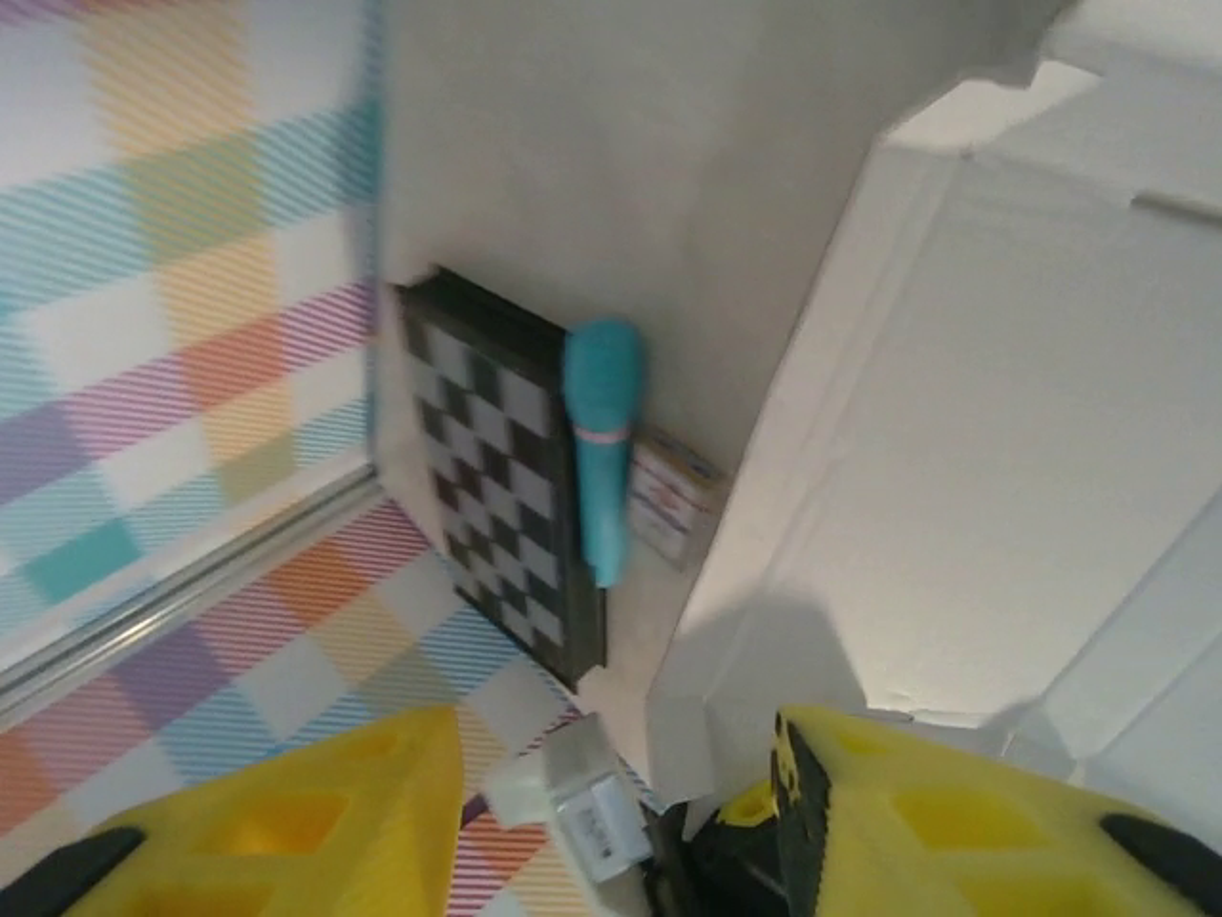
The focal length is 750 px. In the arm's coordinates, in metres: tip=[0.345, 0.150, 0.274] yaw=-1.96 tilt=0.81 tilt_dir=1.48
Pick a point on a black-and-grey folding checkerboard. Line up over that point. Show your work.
Black-and-grey folding checkerboard: pixel (485, 358)
Spot straight below the gripper: (1191, 203)
Error right in the image ≈ -0.335 m
Error up in the image ≈ -0.173 m
Image right, in the arm's axes = (cos(yaw), sin(yaw)) = (cos(-1.96), sin(-1.96)) = (-0.379, -0.925)
Image up, in the arm's axes = (-sin(yaw), cos(yaw)) = (0.925, -0.379)
Move = error right × image right + error up × image up = -0.335 × (-0.379, -0.925) + (-0.173) × (0.925, -0.379) = (-0.033, 0.375) m
Goal = tip + move = (0.345, 0.150) + (-0.033, 0.375) = (0.312, 0.525) m
Length of the move = √((-0.033)² + 0.375²) = 0.376 m
Lined up already (within 0.02 m)? 0.376 ≥ 0.02, so no
